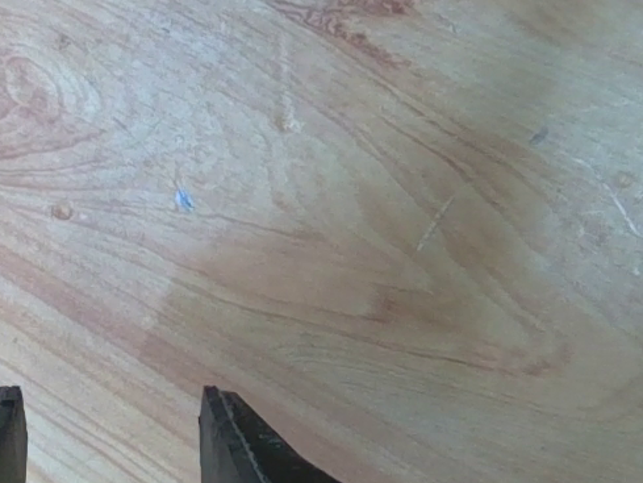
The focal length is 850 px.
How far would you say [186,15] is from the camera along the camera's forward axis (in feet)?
0.52

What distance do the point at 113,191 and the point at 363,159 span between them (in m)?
0.05

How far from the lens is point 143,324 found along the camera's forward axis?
0.574 ft

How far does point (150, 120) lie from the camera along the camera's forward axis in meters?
0.16

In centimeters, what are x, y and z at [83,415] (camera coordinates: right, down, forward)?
(-5.3, 3.9, 18.4)

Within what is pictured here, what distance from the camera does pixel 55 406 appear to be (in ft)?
0.60

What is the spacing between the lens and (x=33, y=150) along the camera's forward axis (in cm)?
17.0

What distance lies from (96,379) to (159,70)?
68mm

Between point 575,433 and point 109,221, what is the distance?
9.6cm

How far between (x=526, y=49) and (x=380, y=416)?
7.1cm

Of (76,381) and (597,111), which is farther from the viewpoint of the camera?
(76,381)

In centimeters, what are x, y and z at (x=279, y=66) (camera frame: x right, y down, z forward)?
(-0.8, -3.1, 15.7)

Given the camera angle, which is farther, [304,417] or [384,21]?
[304,417]

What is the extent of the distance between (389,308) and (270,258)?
0.02 meters

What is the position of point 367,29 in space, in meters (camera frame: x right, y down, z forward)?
(0.007, -0.036, 0.154)

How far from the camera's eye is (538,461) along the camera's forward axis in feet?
0.55

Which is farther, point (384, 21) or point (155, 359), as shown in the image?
point (155, 359)

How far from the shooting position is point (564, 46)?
0.490 feet

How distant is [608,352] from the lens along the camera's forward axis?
0.16 metres

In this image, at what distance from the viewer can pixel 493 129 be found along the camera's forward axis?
0.15 metres
